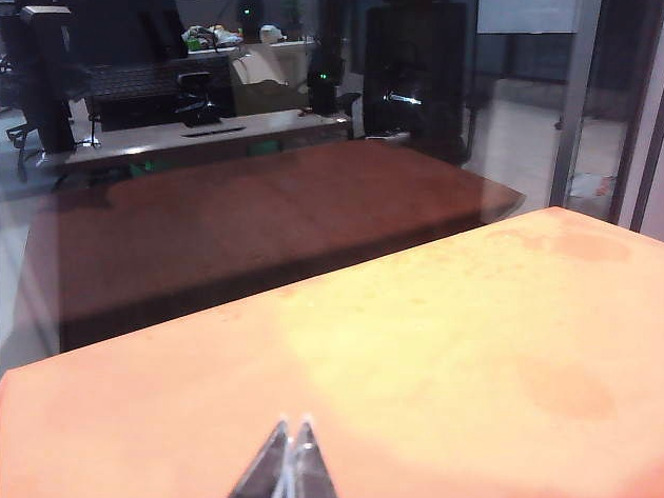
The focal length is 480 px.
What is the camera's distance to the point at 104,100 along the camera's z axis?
117.8 centimetres

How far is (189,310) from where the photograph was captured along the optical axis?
0.56 metres

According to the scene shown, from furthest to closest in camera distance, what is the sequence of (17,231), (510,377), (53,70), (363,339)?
(53,70) → (17,231) → (363,339) → (510,377)

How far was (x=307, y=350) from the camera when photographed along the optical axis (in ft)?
1.46

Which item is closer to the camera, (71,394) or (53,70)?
(71,394)

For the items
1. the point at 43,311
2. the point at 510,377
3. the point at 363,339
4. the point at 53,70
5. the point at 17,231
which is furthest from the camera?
the point at 53,70

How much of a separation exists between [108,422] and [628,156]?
773mm

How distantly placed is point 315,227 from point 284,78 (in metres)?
0.85

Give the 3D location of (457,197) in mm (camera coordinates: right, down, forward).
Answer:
(207, -85, 782)

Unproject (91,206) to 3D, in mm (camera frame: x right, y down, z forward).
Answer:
(-409, -72, 824)

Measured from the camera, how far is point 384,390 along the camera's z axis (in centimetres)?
39.3

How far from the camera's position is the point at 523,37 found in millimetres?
1644

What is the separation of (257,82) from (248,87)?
0.04m

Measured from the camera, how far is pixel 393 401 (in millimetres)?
382

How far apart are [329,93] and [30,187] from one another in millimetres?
726

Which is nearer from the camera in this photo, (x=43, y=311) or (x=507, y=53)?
(x=43, y=311)

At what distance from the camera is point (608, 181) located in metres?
0.80

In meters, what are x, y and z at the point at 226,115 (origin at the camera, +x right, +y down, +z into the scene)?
(-0.274, -0.347, 1.246)

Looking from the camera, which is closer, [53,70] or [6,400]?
[6,400]

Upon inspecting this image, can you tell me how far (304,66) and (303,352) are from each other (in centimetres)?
115.7

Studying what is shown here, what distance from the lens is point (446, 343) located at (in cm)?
44.3

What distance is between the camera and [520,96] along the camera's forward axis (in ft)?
5.51

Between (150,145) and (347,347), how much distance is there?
0.78 meters
